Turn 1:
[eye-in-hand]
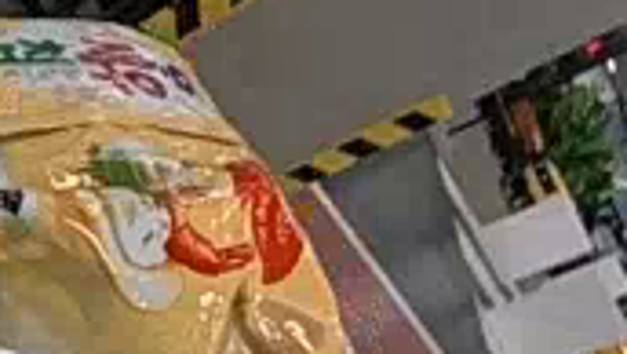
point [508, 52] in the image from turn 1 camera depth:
2.33m
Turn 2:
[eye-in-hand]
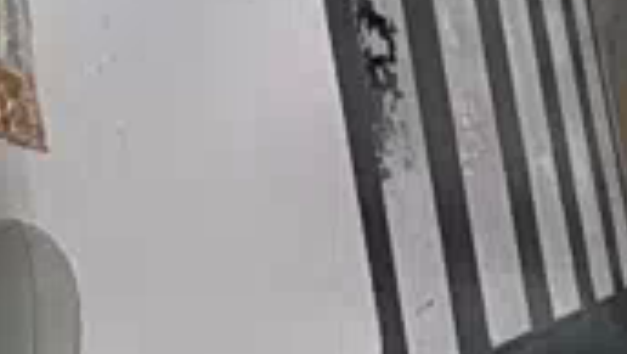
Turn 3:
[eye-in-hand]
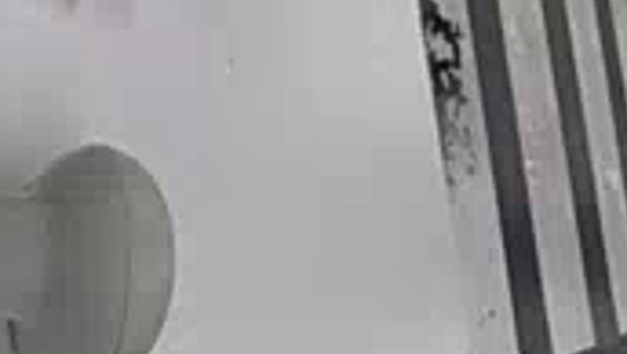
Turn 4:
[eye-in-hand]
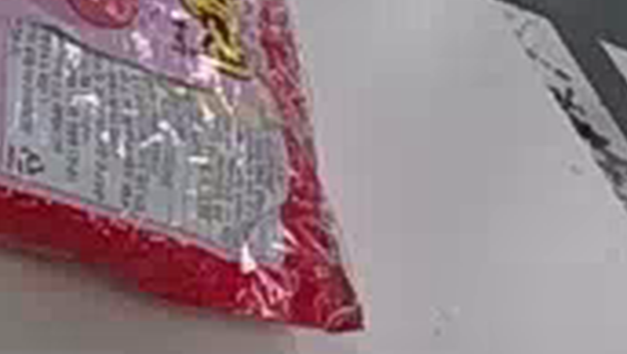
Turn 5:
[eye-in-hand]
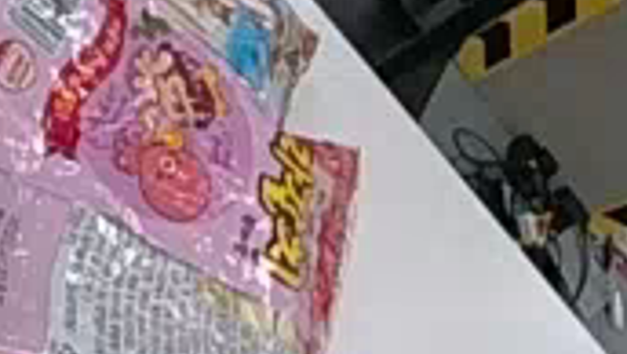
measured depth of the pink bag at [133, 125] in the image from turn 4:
0.24m
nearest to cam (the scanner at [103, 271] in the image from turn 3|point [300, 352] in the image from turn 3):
the scanner at [103, 271] in the image from turn 3
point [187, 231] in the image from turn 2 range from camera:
0.38m
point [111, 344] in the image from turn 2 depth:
0.32m
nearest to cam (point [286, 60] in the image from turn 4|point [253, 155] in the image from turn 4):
point [253, 155] in the image from turn 4
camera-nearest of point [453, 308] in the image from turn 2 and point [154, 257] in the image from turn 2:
point [154, 257] in the image from turn 2
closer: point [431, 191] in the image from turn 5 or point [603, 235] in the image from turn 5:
point [431, 191] in the image from turn 5
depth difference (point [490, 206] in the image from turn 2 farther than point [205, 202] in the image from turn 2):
2.89m
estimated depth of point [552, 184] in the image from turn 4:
0.48m
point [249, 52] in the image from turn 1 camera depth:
2.35m
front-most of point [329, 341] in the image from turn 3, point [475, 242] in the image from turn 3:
point [329, 341] in the image from turn 3
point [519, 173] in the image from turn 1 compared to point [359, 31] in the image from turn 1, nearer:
point [359, 31] in the image from turn 1
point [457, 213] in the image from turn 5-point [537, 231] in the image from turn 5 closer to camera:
point [457, 213] in the image from turn 5
